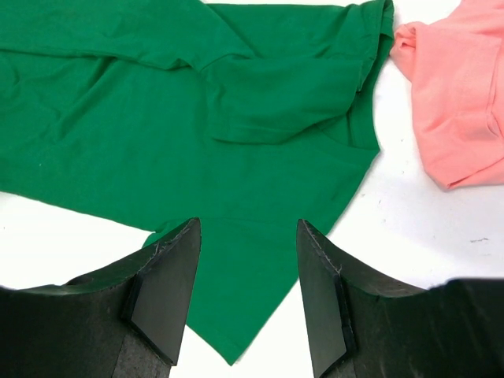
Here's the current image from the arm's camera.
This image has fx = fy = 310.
Question: If this image were projected onto a see-through screen, is the green cloth seen at [153, 114] on the left or right for viewers on the projector's side?
(a) left (b) right
Answer: (a) left

Question: After flipping this image so left swaps with right, is the pink shirt seen at [450, 58] on the left or right?
(a) left (b) right
Answer: (a) left

Question: Turned upside down by a half turn, would the image show the green cloth seen at [153, 114] in its left half?
(a) no (b) yes
Answer: (a) no

